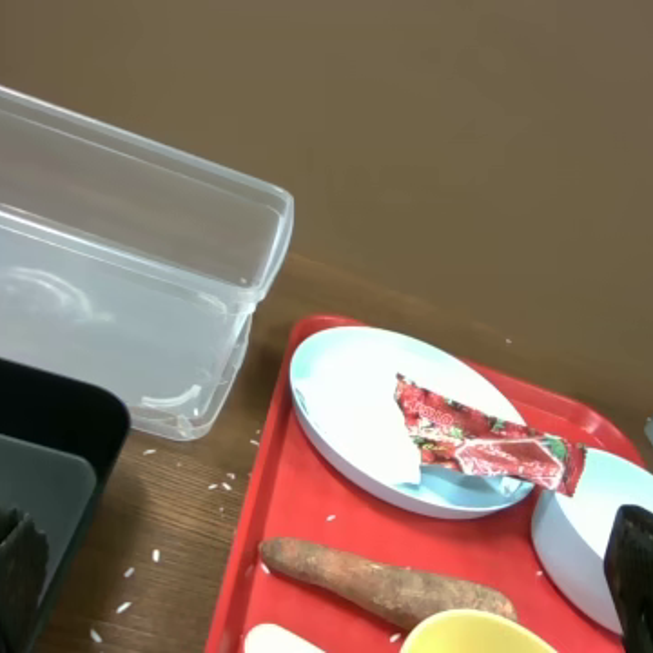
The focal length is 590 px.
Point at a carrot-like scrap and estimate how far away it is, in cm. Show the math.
Location: (399, 592)
Edges: (379, 616), (391, 567)
Size in the image = √((391 - 379)² + (616 - 567)²) = 50 px
True size ≈ 2.3 cm
Depth = focal length · true size / size in the image = 590 · 2.3 / 50 = 27.1 cm
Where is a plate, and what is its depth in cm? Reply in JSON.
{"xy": [347, 365], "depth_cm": 45.5}
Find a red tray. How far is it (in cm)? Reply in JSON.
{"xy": [479, 550], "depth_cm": 34.8}
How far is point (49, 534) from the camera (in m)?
0.261
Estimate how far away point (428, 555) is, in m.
0.329
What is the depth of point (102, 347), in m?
0.374
